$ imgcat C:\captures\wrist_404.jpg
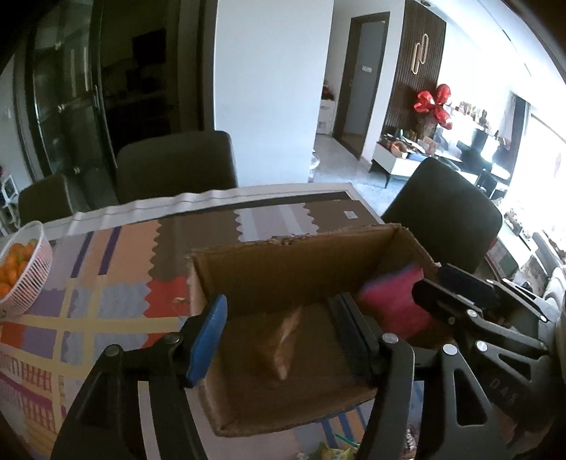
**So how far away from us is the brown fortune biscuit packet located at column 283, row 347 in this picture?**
25.1 centimetres.

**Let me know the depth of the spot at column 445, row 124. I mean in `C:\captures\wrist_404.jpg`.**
156.4 centimetres.

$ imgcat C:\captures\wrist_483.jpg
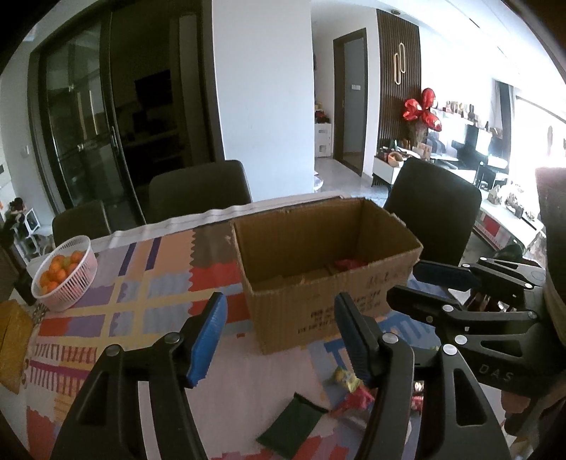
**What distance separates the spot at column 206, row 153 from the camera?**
132.5 centimetres.

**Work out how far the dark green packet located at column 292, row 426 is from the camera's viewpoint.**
19.3 centimetres.

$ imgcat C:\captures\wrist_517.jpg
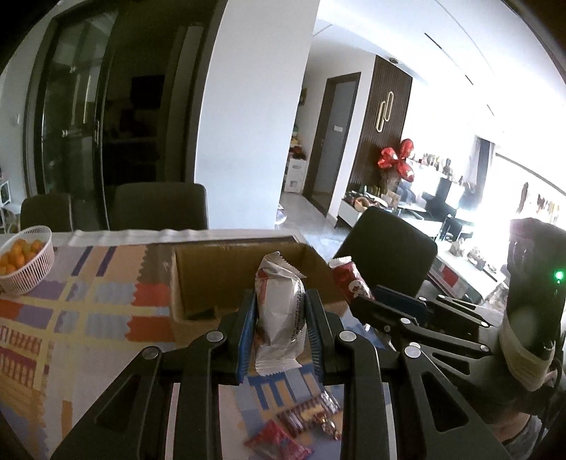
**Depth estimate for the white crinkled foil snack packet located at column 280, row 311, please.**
11.0 centimetres.

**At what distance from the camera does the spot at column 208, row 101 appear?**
102.1 centimetres.

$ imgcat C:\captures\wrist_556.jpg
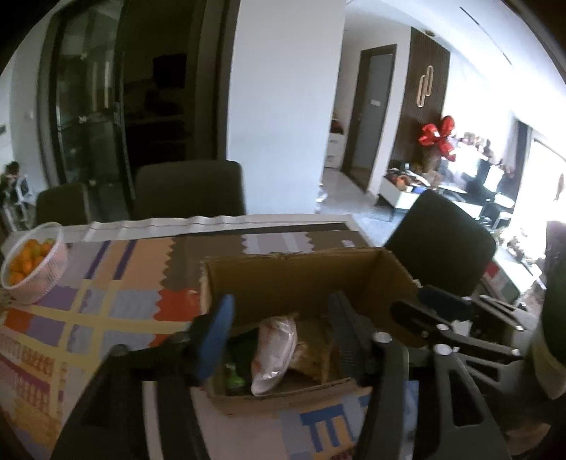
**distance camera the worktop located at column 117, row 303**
30.6 centimetres.

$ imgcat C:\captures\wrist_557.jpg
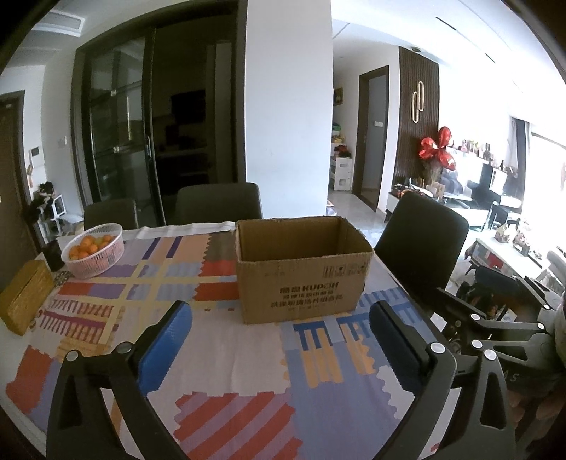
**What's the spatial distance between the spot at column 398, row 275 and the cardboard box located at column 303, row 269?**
67.9 centimetres.

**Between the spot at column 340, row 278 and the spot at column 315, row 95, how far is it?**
133.5 centimetres.

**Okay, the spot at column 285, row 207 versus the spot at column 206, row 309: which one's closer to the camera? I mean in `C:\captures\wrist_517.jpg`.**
The spot at column 206, row 309.

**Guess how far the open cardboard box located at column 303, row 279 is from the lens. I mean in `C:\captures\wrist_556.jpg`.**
26.6 centimetres.

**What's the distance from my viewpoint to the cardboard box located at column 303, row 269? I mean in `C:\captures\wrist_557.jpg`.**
33.1 centimetres.

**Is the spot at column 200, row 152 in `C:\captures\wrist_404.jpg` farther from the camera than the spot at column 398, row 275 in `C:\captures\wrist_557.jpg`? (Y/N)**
N.

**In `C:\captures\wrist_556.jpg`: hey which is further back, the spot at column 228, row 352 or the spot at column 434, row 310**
The spot at column 228, row 352.

